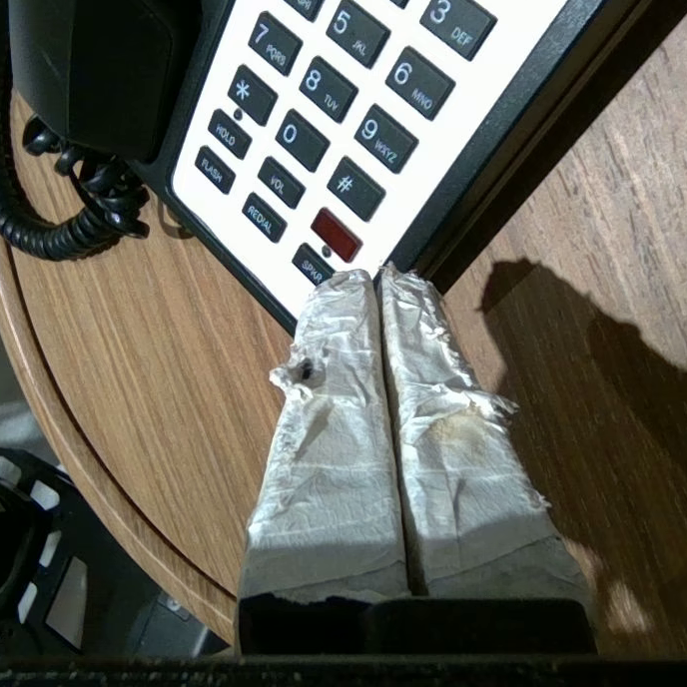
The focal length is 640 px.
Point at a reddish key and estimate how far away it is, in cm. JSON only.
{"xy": [337, 235], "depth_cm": 16.6}
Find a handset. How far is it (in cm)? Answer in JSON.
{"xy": [96, 59], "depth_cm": 16.7}
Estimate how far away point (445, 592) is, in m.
0.07
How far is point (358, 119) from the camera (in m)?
0.15
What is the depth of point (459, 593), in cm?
7.0
